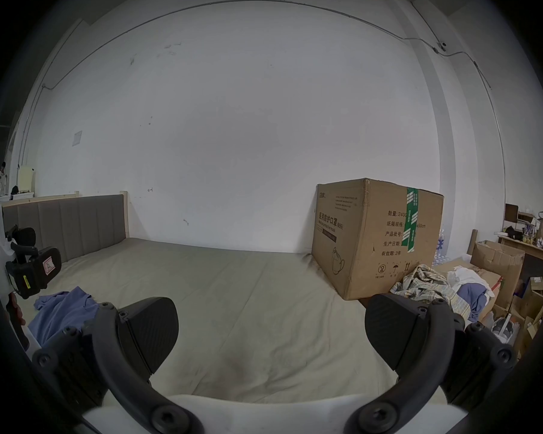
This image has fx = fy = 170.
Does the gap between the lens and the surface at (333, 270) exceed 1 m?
no
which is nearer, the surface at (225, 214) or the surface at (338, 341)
the surface at (338, 341)
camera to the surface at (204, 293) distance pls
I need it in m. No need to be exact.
about 0.60 m
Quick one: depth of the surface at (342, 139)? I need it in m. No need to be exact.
about 1.11 m
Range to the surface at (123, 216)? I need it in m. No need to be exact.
about 1.06 m
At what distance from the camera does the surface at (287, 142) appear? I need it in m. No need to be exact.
about 1.10 m
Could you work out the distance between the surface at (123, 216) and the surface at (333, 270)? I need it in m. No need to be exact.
about 1.57 m
